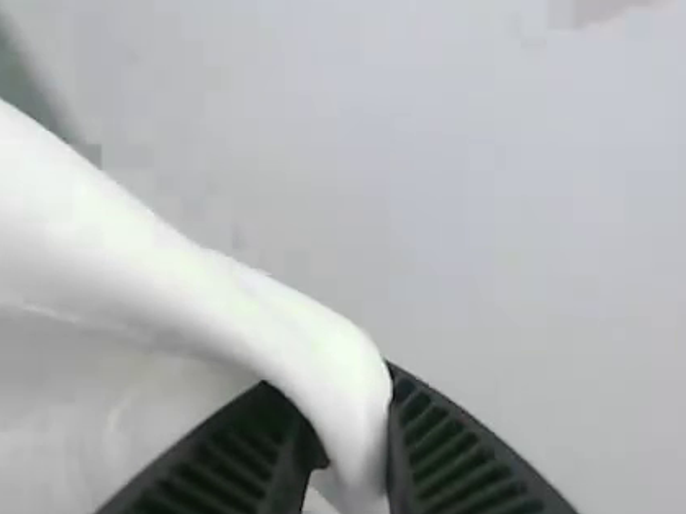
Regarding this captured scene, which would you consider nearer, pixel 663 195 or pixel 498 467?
pixel 498 467

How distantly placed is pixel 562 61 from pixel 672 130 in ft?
0.208

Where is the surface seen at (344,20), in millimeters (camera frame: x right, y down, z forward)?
(1, -123, 384)

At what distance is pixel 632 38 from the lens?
34.3 cm

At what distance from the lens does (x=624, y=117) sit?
35.5 centimetres

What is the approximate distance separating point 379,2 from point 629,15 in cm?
12.4

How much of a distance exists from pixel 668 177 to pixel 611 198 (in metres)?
0.029

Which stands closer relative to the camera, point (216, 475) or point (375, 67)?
point (216, 475)

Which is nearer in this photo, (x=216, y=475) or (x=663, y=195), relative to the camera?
(x=216, y=475)

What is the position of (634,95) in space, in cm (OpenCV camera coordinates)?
(14.2, -7.9, 35.1)

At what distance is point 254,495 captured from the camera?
0.098 meters

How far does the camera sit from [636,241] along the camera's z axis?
36.5 cm

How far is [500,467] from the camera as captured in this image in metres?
0.100

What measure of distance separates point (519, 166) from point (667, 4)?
10.2cm

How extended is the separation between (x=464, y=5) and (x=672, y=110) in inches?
4.51

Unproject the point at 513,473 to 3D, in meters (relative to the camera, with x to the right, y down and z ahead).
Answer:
(0.023, 0.029, 0.098)

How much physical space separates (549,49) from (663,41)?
0.053 meters

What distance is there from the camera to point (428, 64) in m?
0.377

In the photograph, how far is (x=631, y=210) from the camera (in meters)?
0.364

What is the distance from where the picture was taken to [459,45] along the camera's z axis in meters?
0.370

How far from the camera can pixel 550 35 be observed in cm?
35.5
